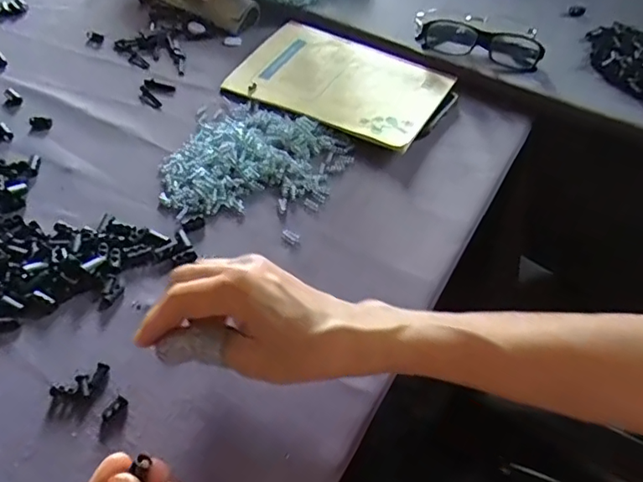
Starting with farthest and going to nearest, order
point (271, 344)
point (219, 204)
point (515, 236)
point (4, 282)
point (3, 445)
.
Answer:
point (515, 236) > point (219, 204) > point (4, 282) > point (3, 445) > point (271, 344)

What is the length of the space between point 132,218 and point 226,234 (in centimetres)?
7.9

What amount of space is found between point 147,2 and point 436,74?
375 millimetres

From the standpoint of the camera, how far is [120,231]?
427 millimetres

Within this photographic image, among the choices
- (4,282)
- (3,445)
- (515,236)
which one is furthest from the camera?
(515,236)

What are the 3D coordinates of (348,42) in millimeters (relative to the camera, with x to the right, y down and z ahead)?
(30, -225, 616)

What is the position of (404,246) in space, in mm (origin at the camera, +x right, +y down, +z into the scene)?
(68, 4, 444)

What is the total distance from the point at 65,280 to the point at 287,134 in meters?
0.231

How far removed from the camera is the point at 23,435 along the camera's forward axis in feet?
1.066

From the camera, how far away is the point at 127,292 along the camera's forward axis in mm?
397

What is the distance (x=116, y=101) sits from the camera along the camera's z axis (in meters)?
0.548

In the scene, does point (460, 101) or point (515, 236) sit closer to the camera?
point (460, 101)

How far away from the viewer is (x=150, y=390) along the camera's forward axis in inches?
13.63

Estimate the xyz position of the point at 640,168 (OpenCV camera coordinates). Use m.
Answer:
(0.327, -0.074, 0.557)

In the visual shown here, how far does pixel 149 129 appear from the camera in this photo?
519mm

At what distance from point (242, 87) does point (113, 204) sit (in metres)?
0.192

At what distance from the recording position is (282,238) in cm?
44.0

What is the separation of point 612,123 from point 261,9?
1.341 ft

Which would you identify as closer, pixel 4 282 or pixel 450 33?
pixel 4 282

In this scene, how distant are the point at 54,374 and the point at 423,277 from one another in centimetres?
26.8

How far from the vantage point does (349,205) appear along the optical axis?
1.532ft

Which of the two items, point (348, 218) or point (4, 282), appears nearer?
point (4, 282)

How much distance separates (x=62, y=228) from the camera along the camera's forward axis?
16.91 inches
